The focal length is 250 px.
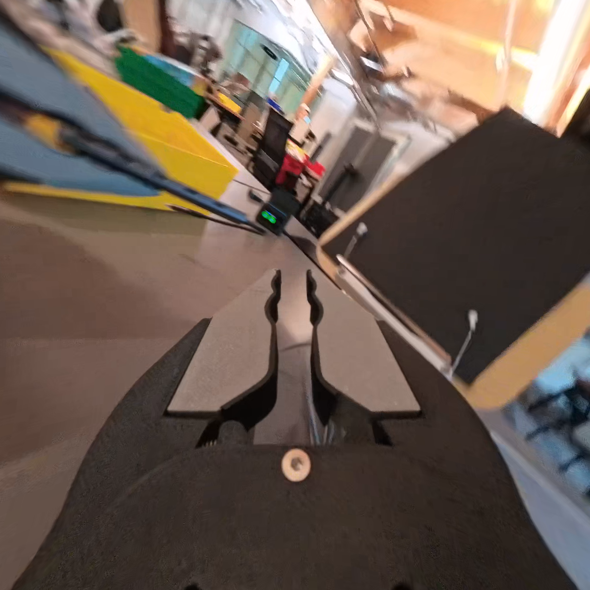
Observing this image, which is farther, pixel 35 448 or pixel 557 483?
pixel 557 483

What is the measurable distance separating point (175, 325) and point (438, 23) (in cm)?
524.9

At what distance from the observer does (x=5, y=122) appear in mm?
129

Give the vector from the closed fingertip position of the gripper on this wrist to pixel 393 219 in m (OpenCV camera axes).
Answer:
(0.160, -0.107, 0.249)

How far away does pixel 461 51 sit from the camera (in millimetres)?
4045

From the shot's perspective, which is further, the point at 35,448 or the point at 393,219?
the point at 393,219

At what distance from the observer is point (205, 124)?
3813 millimetres

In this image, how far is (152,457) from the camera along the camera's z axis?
0.178 feet

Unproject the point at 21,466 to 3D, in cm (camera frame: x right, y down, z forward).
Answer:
(-14.4, 9.0, 13.0)

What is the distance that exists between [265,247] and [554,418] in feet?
16.758

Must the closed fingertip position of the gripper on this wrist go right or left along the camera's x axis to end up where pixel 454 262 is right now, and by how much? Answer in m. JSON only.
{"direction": "right", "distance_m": 0.237}

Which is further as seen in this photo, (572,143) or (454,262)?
(572,143)

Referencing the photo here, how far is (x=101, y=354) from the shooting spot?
192mm

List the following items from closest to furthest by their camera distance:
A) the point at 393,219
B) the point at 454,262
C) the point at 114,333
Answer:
1. the point at 114,333
2. the point at 454,262
3. the point at 393,219

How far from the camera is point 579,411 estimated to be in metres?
3.105

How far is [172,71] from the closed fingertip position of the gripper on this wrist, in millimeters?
1241

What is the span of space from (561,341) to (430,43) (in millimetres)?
6400

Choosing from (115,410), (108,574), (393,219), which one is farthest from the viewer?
(393,219)

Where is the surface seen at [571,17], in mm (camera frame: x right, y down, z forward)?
(2022, -2027, 1809)

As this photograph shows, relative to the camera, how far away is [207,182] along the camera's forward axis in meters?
0.404

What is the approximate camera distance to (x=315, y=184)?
8.827 ft

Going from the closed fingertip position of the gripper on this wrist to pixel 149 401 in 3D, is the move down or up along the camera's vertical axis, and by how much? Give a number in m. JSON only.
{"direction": "down", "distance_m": 0.043}

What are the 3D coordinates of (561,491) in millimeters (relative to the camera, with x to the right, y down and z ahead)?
(481, 354, 447)

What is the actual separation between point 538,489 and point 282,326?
298 mm

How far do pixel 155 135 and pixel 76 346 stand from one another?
0.472 metres

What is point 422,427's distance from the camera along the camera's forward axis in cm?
6.0

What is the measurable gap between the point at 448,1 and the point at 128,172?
17.527 feet
